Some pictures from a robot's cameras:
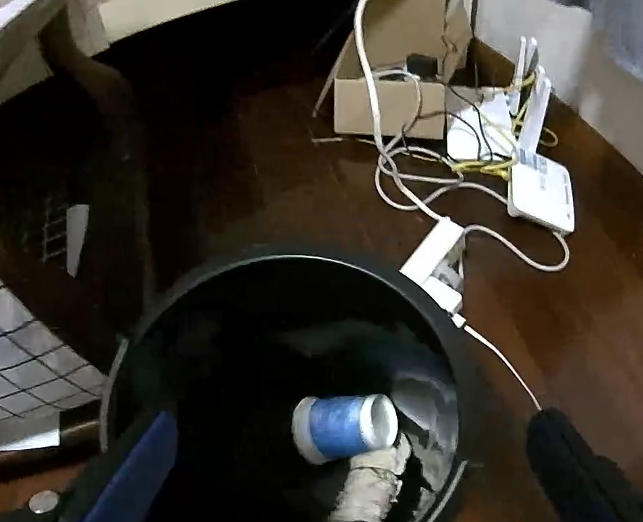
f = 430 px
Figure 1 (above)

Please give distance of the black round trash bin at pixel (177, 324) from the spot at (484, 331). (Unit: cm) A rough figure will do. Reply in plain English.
Somewhere around 38 centimeters.
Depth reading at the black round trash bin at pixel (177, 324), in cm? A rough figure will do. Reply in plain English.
31 centimeters.
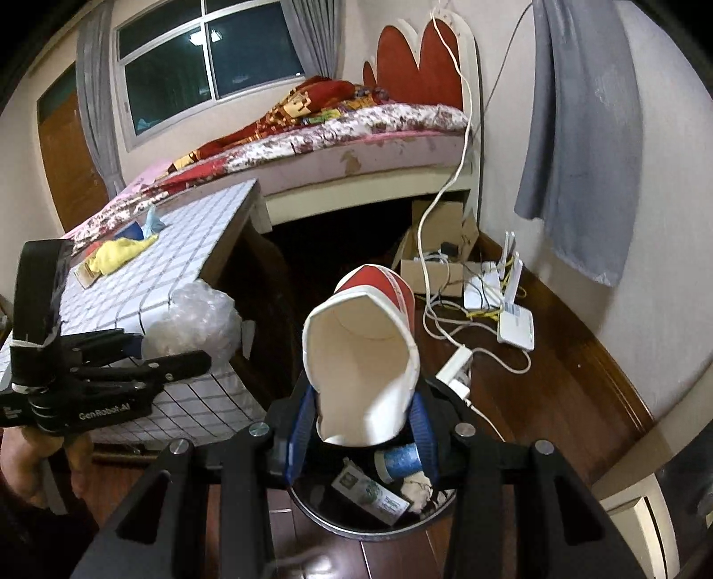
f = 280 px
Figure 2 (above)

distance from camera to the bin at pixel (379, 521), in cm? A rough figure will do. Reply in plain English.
That's 36 centimeters.
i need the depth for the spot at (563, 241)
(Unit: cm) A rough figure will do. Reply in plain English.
I'd estimate 40 centimeters.
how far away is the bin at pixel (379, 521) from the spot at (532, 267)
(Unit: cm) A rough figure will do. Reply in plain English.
Around 82 centimeters.
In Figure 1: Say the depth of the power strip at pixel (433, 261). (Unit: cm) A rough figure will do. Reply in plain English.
Maybe 51 centimeters.
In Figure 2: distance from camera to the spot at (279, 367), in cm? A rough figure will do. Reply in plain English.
Around 60 centimeters.
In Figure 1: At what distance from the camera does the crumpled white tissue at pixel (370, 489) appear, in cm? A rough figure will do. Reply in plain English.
39 centimeters, roughly.
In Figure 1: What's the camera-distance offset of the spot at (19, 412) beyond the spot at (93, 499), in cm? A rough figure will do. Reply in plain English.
Depth difference is 26 centimeters.
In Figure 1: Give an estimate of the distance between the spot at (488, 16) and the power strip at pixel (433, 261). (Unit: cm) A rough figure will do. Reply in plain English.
~66 centimeters
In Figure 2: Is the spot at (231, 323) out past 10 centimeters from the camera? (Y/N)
Y.
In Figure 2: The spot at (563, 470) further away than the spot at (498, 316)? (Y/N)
N.
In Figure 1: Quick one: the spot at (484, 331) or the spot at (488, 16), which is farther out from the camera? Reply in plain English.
It's the spot at (488, 16).
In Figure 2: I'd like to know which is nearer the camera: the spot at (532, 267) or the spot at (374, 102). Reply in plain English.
The spot at (532, 267), I think.
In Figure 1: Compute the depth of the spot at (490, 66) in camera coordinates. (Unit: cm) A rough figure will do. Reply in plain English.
About 86 centimeters.
